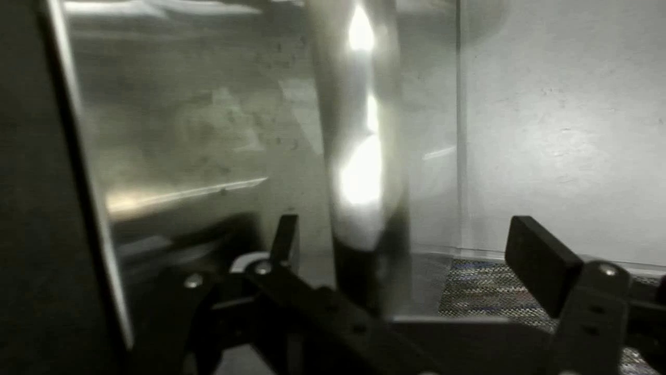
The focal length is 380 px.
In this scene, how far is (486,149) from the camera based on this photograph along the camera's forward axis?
82.1 centimetres

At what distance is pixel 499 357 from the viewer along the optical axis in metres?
0.085

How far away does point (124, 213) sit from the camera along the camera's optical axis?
103 mm

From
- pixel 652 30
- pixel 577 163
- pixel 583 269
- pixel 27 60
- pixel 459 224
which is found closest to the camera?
pixel 27 60

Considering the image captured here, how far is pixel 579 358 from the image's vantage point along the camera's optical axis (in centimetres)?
7.4

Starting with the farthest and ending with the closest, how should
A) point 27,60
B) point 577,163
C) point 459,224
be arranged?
1. point 459,224
2. point 577,163
3. point 27,60

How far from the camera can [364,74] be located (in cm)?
10.5

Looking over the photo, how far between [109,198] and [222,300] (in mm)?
41

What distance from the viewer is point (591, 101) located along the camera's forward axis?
72.6cm

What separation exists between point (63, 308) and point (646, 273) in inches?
38.84

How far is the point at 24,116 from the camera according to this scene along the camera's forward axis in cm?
7.8

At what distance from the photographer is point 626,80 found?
27.44 inches

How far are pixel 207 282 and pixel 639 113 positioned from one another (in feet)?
2.819

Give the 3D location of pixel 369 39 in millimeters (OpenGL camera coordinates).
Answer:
(10, 40, -104)

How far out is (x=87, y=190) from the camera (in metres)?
0.093

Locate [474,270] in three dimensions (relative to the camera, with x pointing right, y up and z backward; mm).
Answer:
(332, -193, -897)

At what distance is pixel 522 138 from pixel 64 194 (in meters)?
0.842

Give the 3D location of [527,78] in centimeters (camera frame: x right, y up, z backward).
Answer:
(38.4, 21.5, -75.6)

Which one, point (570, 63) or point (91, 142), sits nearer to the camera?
point (91, 142)

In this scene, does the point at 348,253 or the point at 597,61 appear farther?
the point at 597,61

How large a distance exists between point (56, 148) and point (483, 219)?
2.890 feet

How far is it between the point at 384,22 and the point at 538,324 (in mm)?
967
